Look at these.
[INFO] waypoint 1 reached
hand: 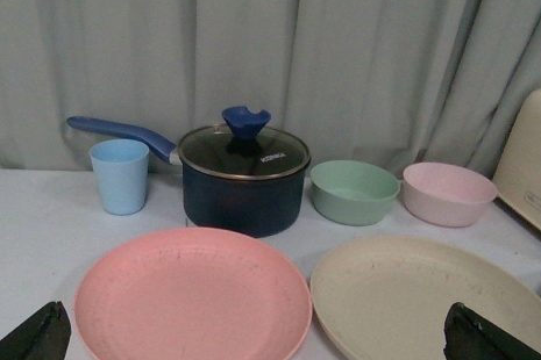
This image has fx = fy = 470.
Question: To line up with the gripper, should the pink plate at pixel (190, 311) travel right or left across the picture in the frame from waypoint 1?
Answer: right

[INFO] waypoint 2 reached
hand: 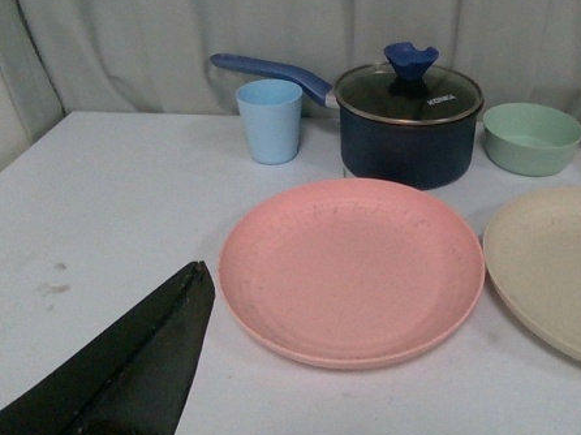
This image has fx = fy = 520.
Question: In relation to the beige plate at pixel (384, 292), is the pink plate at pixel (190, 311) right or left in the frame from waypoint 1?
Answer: left

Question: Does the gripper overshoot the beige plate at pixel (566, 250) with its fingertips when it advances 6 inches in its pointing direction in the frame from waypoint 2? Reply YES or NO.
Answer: NO

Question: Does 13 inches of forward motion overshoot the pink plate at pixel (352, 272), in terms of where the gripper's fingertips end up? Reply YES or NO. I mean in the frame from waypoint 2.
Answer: YES

